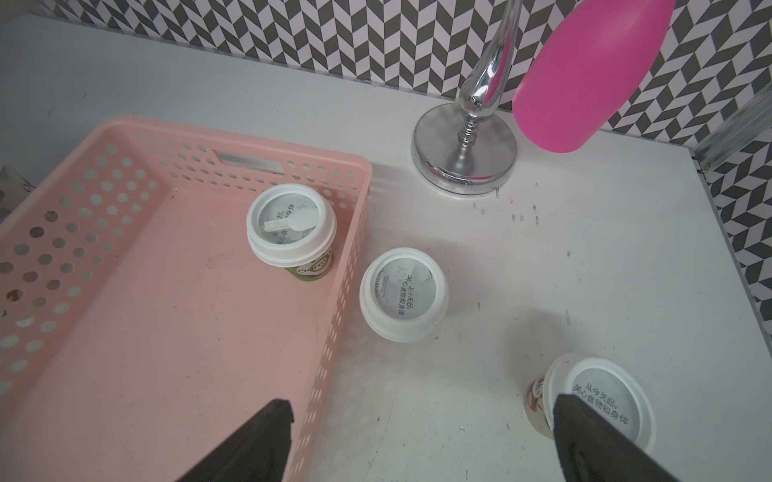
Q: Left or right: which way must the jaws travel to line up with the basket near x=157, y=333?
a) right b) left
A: b
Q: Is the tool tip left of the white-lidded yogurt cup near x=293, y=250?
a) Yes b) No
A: b
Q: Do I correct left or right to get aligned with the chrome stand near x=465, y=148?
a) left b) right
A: b
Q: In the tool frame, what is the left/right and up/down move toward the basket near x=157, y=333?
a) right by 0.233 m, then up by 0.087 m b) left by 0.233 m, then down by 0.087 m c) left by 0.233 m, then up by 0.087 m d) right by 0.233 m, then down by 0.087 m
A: b
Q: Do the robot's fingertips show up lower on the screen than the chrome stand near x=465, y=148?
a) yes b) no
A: a
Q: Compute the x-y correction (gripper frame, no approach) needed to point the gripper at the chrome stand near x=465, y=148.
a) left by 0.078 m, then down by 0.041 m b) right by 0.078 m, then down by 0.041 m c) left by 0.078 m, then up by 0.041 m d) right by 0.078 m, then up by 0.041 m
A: d
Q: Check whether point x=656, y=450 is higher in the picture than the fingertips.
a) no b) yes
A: a
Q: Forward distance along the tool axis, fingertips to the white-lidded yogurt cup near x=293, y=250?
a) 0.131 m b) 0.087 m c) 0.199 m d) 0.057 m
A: a
